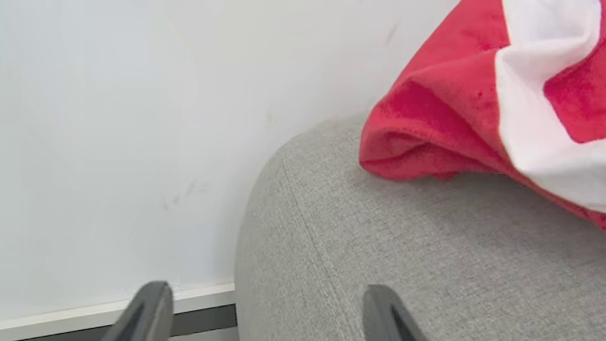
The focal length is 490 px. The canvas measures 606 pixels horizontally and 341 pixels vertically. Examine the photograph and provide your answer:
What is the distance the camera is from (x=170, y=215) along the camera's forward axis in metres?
0.539

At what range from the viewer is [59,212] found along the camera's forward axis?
50.5 cm

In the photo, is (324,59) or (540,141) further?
(324,59)

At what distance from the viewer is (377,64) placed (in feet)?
1.707

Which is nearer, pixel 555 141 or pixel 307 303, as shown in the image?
pixel 555 141

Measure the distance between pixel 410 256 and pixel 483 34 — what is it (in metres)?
0.112

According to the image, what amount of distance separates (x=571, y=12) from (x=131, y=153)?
0.396 meters

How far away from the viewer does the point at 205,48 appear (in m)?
0.471

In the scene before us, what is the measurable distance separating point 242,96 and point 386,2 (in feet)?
0.524

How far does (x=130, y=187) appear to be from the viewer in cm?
51.3

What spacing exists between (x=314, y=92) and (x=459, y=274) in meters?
0.336

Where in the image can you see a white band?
(530, 120)

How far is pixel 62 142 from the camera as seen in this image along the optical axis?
474 millimetres

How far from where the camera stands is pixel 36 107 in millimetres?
455

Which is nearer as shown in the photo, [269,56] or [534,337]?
[534,337]

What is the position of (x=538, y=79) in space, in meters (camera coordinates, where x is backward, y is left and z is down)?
(-0.219, -0.098, -0.037)

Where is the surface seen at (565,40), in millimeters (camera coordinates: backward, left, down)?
(-219, -108, -53)

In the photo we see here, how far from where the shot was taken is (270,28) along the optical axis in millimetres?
479
